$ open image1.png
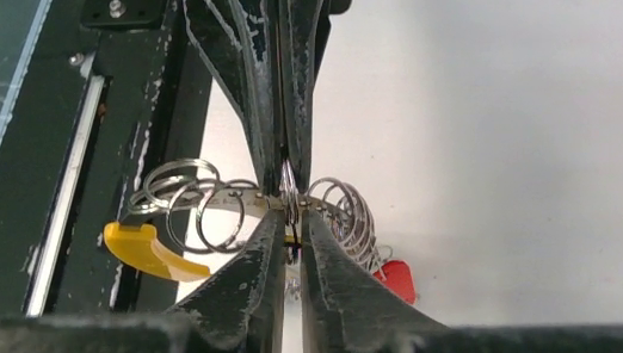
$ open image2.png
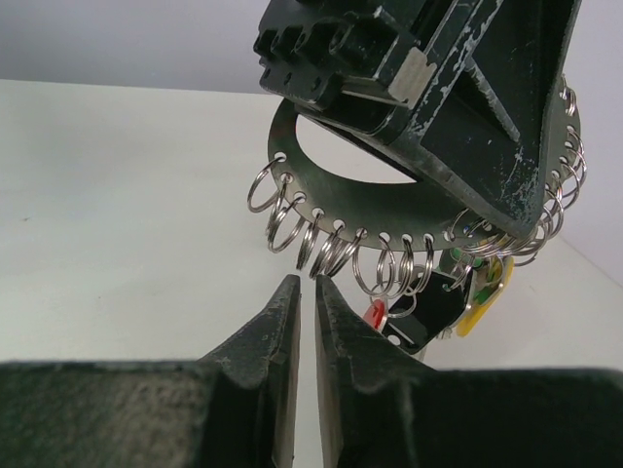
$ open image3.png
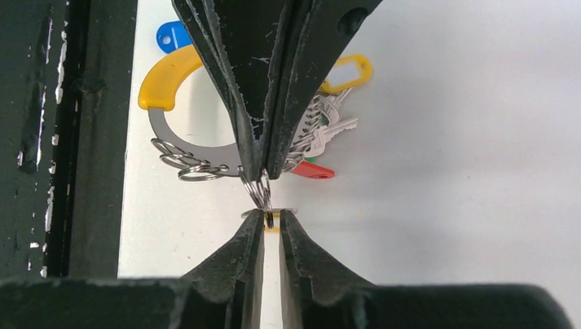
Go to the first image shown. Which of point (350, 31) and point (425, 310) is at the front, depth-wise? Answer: point (425, 310)
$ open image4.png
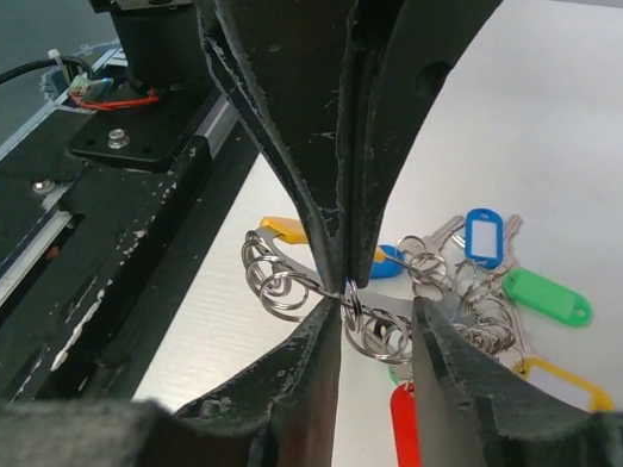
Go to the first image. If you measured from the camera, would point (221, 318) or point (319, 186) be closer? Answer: point (221, 318)
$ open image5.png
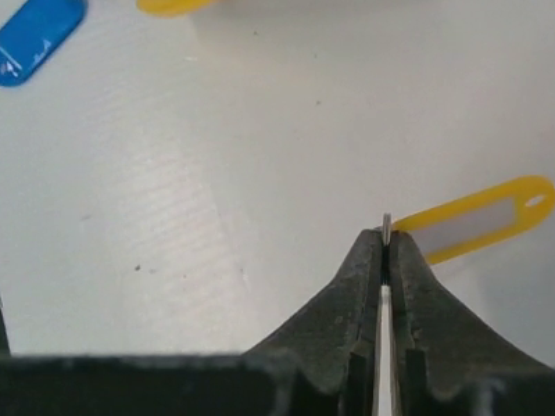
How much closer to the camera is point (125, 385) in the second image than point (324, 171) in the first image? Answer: 31.7 centimeters
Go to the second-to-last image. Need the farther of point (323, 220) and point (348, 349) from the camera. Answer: point (348, 349)
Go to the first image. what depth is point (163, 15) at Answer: approx. 41.6 centimeters
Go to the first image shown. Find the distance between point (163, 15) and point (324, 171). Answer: approx. 19.5 centimeters
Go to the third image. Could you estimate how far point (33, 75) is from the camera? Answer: approx. 21.3 centimeters
